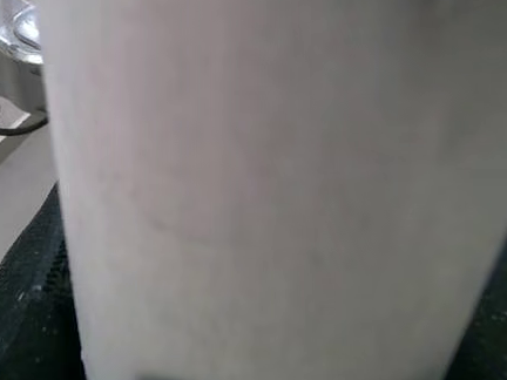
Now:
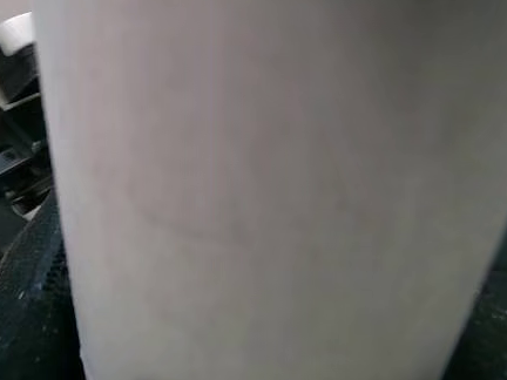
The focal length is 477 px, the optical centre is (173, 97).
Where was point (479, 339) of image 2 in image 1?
on the gripper
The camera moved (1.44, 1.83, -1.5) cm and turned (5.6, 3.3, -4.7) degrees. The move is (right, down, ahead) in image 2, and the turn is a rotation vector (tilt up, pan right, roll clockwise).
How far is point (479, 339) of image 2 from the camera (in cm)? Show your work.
Match in image 1: it moves with the camera, so can't triangulate
Depth by eye ~ 6.5 cm
